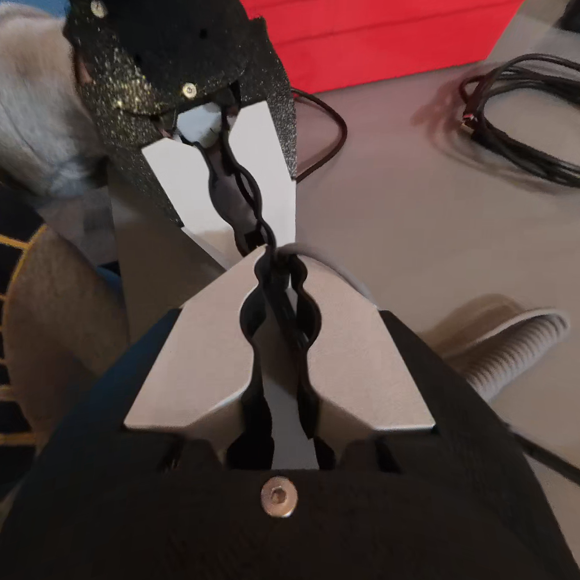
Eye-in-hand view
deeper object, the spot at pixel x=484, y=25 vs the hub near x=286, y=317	The spot at pixel x=484, y=25.
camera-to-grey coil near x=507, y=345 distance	0.172 meters.
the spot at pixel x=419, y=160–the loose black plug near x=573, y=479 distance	0.218 meters.
